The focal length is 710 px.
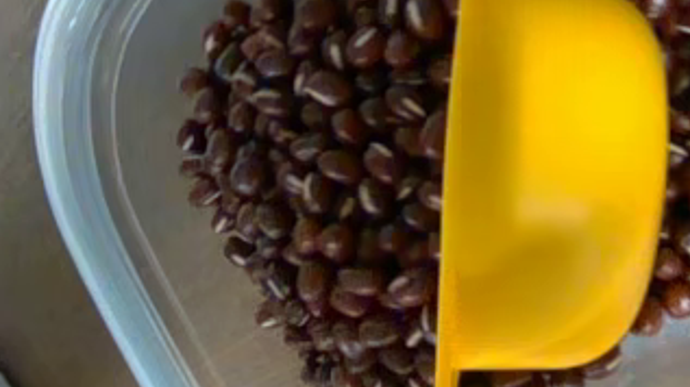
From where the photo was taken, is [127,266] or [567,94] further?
[127,266]

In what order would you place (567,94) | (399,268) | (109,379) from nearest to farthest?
(567,94) → (399,268) → (109,379)

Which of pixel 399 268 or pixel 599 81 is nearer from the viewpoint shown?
pixel 599 81

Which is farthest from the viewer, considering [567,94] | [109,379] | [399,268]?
[109,379]

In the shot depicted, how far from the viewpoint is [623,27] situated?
0.323 ft

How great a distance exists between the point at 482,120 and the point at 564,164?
0.01 m

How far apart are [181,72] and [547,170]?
81 millimetres

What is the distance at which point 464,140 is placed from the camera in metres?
0.10

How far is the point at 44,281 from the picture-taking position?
0.30m

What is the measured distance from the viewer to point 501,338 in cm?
9.6

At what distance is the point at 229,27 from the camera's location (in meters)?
0.14

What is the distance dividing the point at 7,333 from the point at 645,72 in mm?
310

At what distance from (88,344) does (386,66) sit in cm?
21.4

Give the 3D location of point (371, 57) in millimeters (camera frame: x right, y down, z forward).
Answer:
(5, -23, 125)

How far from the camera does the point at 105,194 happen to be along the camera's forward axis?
0.470ft

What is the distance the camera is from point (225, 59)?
144 millimetres

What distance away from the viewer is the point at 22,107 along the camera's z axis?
0.29 metres

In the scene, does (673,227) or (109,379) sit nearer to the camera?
(673,227)

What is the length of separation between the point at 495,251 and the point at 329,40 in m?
0.06

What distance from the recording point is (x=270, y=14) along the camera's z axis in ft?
0.45

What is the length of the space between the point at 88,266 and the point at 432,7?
0.263 feet

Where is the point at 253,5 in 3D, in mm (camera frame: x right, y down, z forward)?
(-16, -35, 139)

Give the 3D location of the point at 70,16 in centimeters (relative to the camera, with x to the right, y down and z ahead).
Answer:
(-4.6, -3.0, 13.0)
